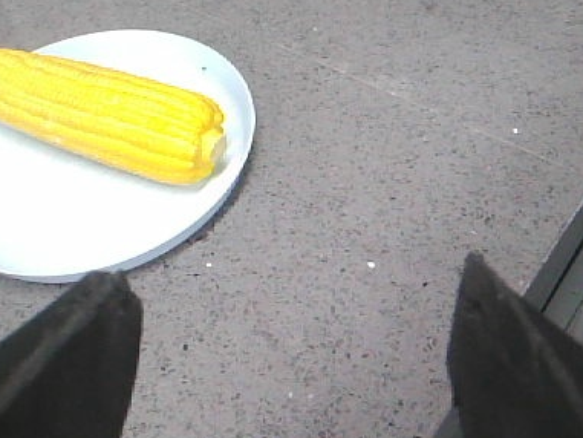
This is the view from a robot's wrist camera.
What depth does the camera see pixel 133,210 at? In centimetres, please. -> Around 40.0 cm
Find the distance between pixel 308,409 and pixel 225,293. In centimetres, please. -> Around 7.1 cm
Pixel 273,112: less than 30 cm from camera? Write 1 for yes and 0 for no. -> 0
